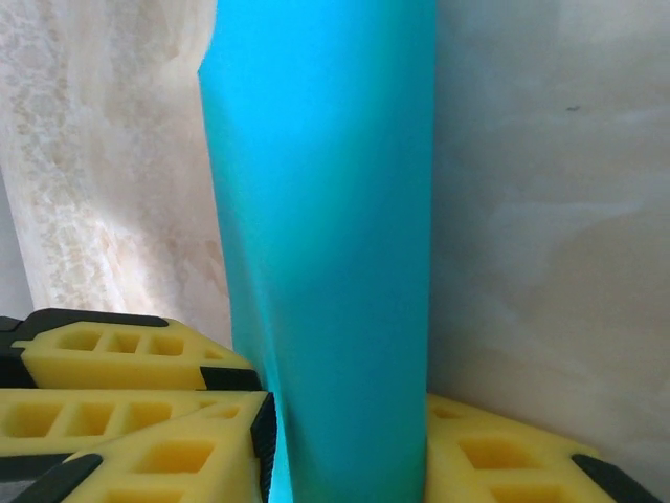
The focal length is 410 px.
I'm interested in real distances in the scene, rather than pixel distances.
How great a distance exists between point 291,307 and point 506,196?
1.63 inches

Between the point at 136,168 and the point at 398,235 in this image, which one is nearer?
the point at 398,235

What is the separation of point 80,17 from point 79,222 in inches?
5.29

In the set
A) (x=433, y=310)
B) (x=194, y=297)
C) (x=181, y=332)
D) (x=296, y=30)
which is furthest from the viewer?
(x=194, y=297)

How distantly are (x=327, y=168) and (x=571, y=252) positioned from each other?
4.1cm

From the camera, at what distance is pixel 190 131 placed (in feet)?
0.472

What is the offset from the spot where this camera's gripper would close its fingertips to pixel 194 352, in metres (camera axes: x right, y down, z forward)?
(-0.042, -0.007, 0.027)

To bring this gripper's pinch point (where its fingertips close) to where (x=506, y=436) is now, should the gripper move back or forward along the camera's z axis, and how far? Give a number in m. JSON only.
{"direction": "back", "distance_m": 0.023}

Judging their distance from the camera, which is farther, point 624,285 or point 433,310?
point 433,310

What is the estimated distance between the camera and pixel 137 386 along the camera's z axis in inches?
4.46

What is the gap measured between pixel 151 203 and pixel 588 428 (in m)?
0.176

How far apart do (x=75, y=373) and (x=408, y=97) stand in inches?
4.30

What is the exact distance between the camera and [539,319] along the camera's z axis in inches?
2.80

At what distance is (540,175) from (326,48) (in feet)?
0.128

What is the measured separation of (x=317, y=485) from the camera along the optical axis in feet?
0.244

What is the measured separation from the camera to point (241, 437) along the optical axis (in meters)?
0.071

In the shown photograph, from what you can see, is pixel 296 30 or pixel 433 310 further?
pixel 433 310

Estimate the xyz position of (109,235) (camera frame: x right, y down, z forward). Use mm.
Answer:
(-131, -12, 237)

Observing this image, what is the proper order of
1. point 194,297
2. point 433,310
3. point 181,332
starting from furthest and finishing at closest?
point 194,297 > point 181,332 > point 433,310

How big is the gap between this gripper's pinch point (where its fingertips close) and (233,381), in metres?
0.039

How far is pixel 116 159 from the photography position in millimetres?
202

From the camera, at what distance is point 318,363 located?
6.8 cm

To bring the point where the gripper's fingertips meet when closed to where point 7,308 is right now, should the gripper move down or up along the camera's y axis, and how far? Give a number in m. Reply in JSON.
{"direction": "down", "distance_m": 0.036}

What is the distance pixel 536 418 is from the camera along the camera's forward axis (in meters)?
0.075

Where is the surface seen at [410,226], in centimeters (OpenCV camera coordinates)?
(1.2, -0.4, 6.3)

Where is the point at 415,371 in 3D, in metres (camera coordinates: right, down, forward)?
(0.014, 0.020, 0.070)

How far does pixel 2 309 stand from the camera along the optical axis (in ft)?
1.798
